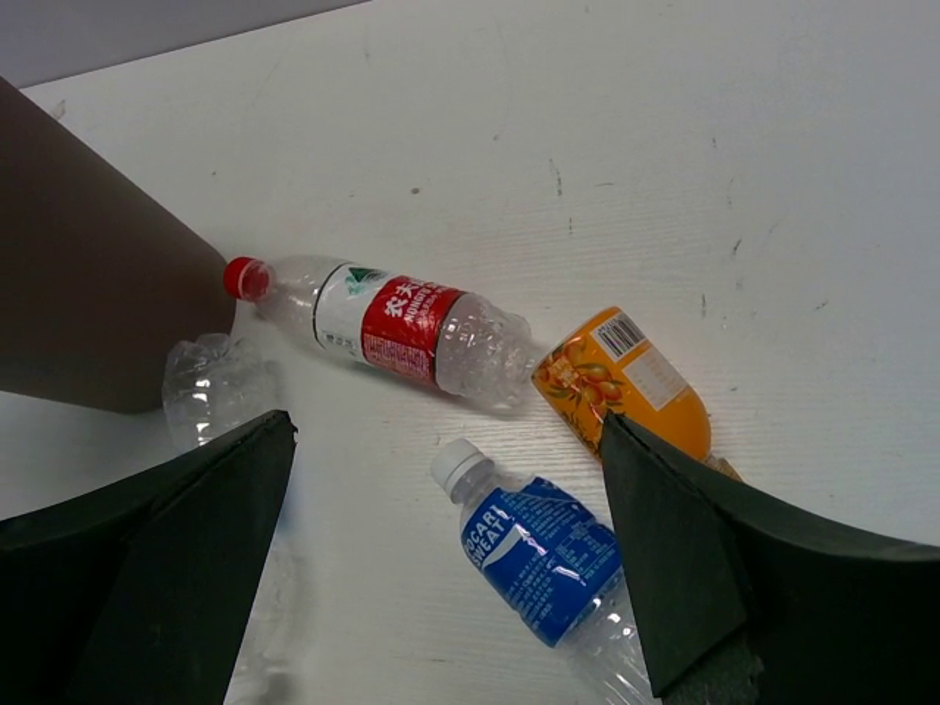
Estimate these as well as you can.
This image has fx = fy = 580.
Input: If the orange bottle at pixel (605,367) is dragged toward the red cap at pixel (246,278), which side of the orange bottle at pixel (605,367) trails, left or right?
(A) left
(B) right
Output: B
Input: Which half of the photo should I crop off to keep the red cap at pixel (246,278), left or right?
(A) left
(B) right
Output: B
